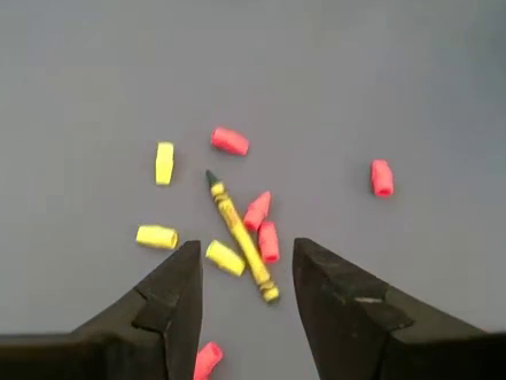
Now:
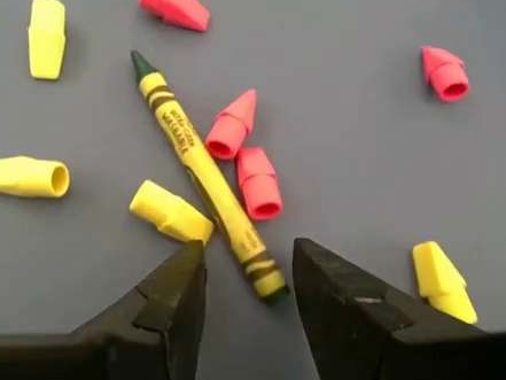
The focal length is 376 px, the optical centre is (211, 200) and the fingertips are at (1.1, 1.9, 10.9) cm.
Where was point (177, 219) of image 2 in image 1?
[228, 262]
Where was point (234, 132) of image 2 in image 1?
[257, 217]
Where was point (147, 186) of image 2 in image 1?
[214, 243]
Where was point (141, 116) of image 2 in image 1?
[211, 206]
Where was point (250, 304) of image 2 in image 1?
[261, 305]
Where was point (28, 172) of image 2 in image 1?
[159, 235]
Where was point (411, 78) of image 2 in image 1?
[362, 182]
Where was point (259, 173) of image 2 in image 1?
[269, 238]
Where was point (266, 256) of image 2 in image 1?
[270, 280]
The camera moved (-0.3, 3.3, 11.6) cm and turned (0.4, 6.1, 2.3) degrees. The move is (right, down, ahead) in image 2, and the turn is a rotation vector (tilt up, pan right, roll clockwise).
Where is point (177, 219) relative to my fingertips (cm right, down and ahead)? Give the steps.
Match in image 1: (228, 262)
Lens distortion: small
Without the rotation = (228, 262) rotated by (-0.4, -6.1, -2.3) degrees = (190, 265)
Disparity in y = 265 - 219 = 46 px
Pixels from centre = 265 - 200 = 65 px
Depth = (focal length * move down - pixels from centre * move ahead) / disparity = (376 * 3.3 - 65 * 11.6) / 46 = (1240.8 - 754) / 46 = 486.8 / 46 = 10.6 cm
Right of the camera = (x - centre x) * depth / focal length = (177 - 211) * 10.6 / 376 = -1.0 cm
Down from the camera = (y - centre y) * depth / focal length = (219 - 200) * 10.6 / 376 = 0.5 cm
From the fingertips = (right, down, depth) - fingertips = (-1.0, 0.5, 10.6) - (1.1, 1.9, 10.9) = (-2.1, -1.4, -0.3) cm
Would closing now pinch that exact spot? maybe
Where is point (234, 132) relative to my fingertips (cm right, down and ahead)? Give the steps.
Match in image 1: (257, 217)
Lens distortion: small
Without the rotation = (257, 217) rotated by (-0.4, -6.1, -2.3) degrees = (217, 218)
Disparity in y = 218 - 132 = 86 px
Pixels from centre = 218 - 200 = 18 px
Depth = (focal length * move down - pixels from centre * move ahead) / disparity = (376 * 3.3 - 18 * 11.6) / 86 = (1240.8 - 208.8) / 86 = 1032 / 86 = 12.0 cm
Right of the camera = (x - centre x) * depth / focal length = (234 - 211) * 12.0 / 376 = 0.7 cm
Down from the camera = (y - centre y) * depth / focal length = (132 - 200) * 12.0 / 376 = -2.2 cm
From the fingertips = (right, down, depth) - fingertips = (0.7, -2.2, 12.0) - (1.1, 1.9, 10.9) = (-0.4, -4.1, 1.1) cm
Would closing now pinch that exact spot? no
